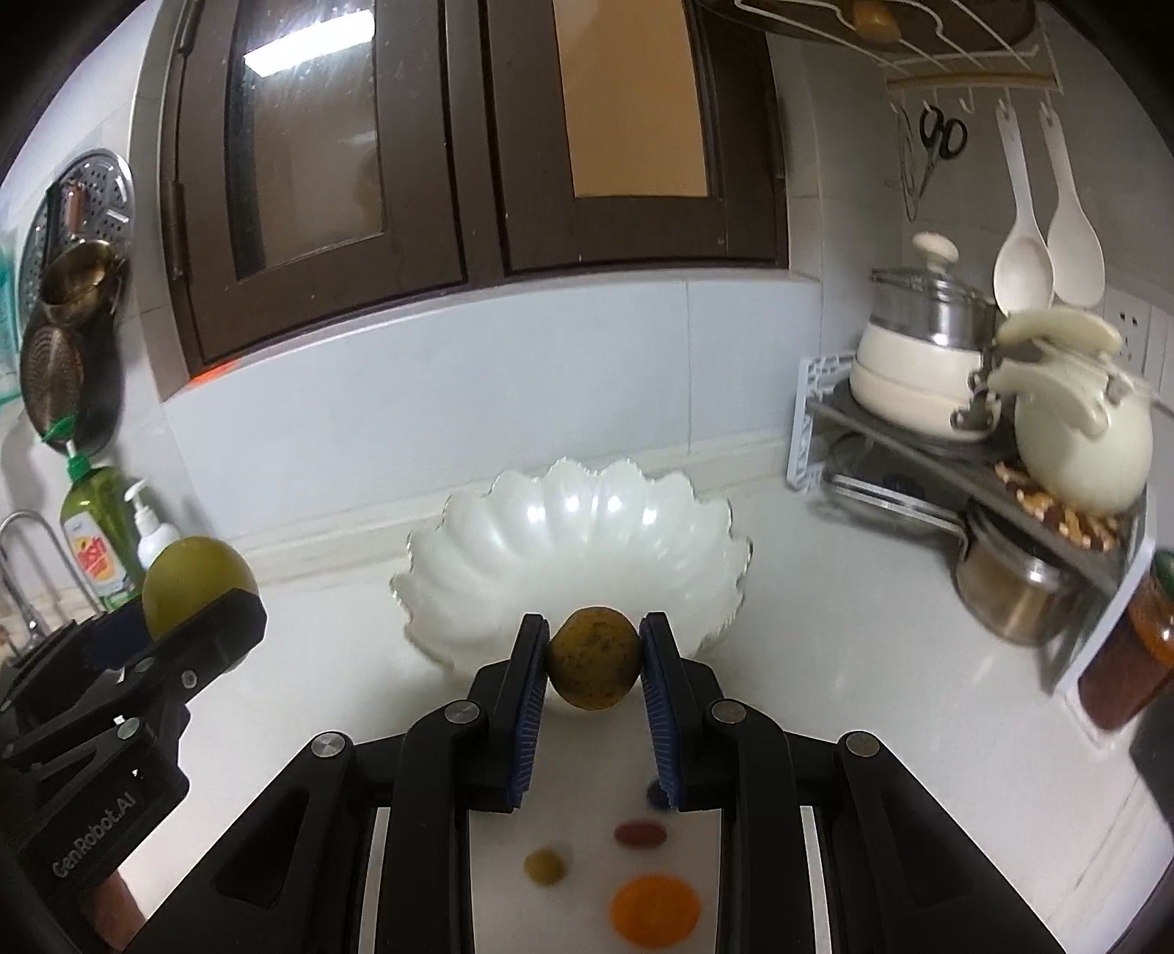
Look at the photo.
Query: How long would a straight line from the small yellow fruit seen at <544, 864> to the red oval fruit seen at <640, 834> be (centimetres)?
Result: 5.8 cm
Query: Does the small speckled yellow-brown fruit seen at <595, 657> fit in 4 cm of space side to side? Return a boolean.
Result: true
